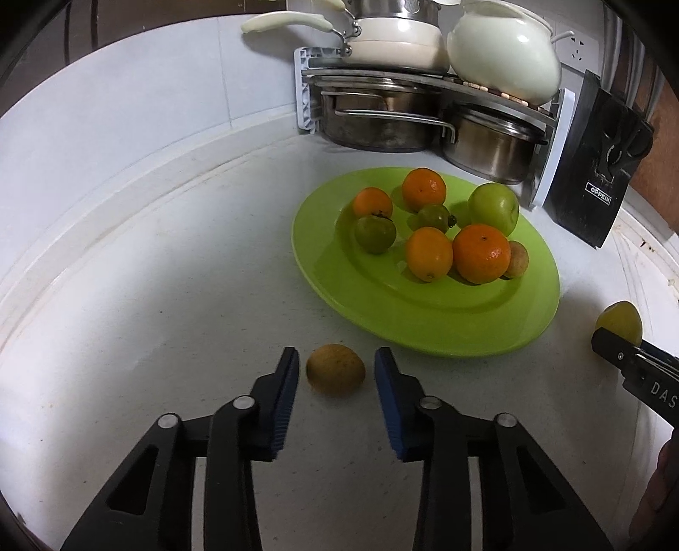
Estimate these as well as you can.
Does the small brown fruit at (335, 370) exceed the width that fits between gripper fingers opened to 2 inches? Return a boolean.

False

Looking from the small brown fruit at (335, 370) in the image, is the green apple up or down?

Up.

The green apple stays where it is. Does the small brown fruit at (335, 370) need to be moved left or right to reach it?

Right.

